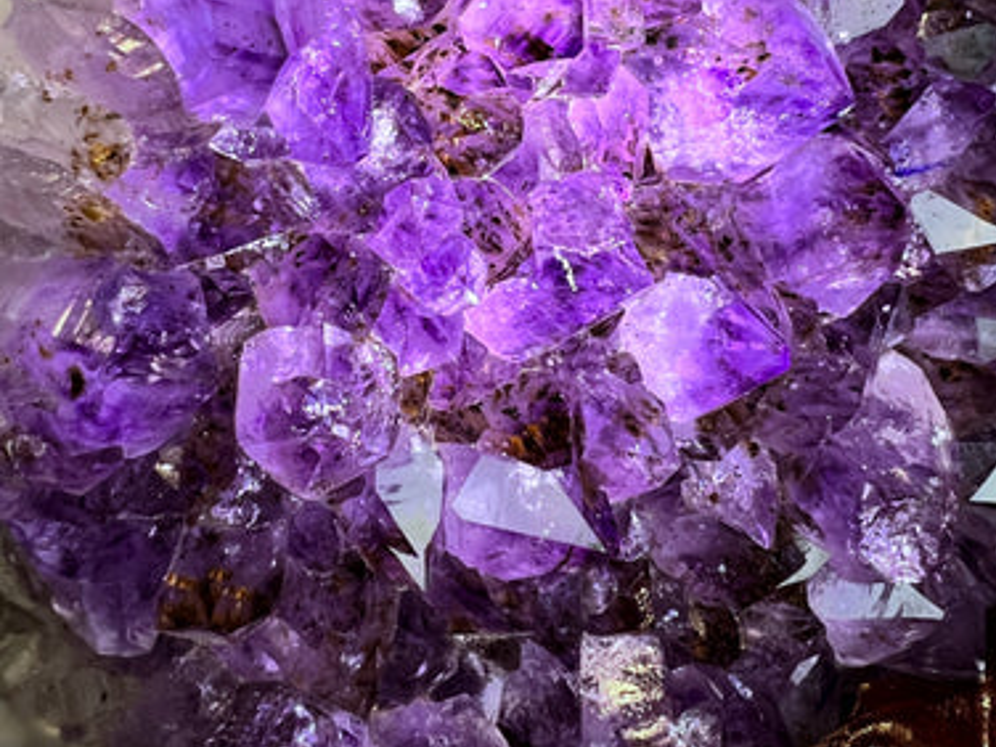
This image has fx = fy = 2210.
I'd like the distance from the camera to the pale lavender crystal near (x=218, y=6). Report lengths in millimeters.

Estimated at 274mm.

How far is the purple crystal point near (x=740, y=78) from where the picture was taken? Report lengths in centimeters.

Its depth is about 29.2cm.

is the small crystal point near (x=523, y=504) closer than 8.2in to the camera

No.

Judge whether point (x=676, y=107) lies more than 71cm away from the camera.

No.

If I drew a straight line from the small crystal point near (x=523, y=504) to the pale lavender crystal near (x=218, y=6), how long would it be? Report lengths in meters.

0.080m or so.

